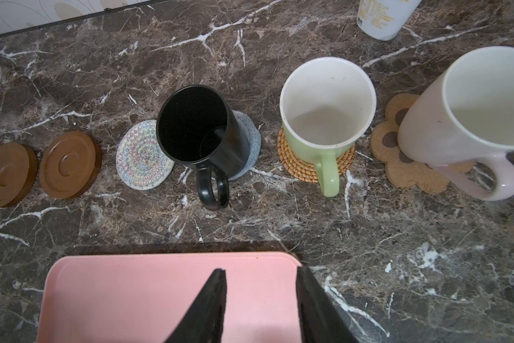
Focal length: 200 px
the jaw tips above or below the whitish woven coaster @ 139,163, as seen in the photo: Below
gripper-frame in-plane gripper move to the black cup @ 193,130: 92 mm to the left, 12 mm up
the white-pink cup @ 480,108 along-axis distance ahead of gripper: 140 mm
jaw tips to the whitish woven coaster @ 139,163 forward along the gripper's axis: 217 mm
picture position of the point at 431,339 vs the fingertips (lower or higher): Lower
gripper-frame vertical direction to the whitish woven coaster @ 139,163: Down
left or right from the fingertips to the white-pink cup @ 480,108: Right
